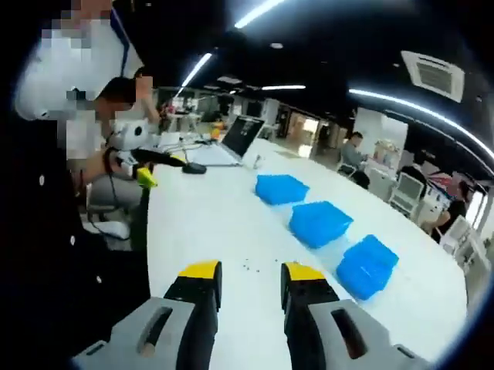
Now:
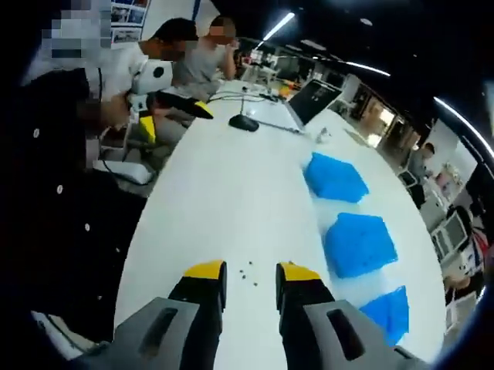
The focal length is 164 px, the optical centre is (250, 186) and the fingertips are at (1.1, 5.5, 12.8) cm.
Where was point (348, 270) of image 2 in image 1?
[318, 239]
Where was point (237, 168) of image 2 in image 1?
[205, 203]
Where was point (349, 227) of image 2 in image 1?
[304, 214]
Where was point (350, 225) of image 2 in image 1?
[305, 212]
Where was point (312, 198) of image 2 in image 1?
[269, 208]
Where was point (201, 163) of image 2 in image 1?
[176, 206]
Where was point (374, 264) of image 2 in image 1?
[337, 231]
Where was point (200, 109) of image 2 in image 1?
[176, 160]
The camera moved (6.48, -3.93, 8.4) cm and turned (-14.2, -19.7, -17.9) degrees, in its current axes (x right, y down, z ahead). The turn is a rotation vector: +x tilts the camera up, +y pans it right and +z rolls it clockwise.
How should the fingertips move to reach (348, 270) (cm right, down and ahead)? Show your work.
In image 1: (318, 239)
Lens distortion: too large to triangulate
Depth by eye ~ 21.1 cm
Right of the camera ~ 16.5 cm
Down from the camera ~ 14.2 cm
From the fingertips = (right, down, depth) - fingertips = (16.5, 14.2, 21.1) - (1.1, 5.5, 12.8) = (15.4, 8.7, 8.3) cm
Is that point where the fingertips would close? no
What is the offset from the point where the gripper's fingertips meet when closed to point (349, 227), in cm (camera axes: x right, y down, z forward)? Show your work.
In image 1: (304, 214)
Lens distortion: too large to triangulate
Depth by eye ~ 26.3 cm
Right of the camera ~ 18.8 cm
Down from the camera ~ 7.9 cm
From the fingertips = (right, down, depth) - fingertips = (18.8, 7.9, 26.3) - (1.1, 5.5, 12.8) = (17.7, 2.4, 13.5) cm
Is that point where the fingertips would close? no
